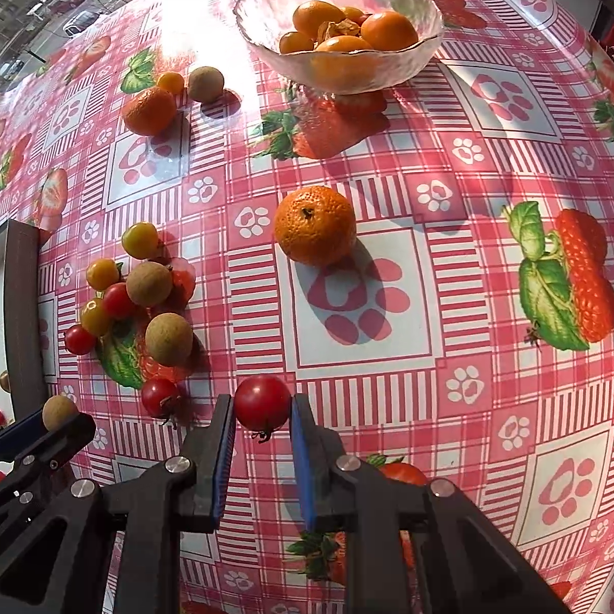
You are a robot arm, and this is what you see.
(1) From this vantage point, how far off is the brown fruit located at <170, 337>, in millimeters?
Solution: 149 millimeters.
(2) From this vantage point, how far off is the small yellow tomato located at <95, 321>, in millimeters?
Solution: 172 millimeters.
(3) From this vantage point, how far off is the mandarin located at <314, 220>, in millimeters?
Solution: 119 millimeters.
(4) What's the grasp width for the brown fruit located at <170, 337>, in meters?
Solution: 0.025 meters.
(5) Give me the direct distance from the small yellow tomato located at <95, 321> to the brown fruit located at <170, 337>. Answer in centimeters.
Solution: 6.0 centimeters.
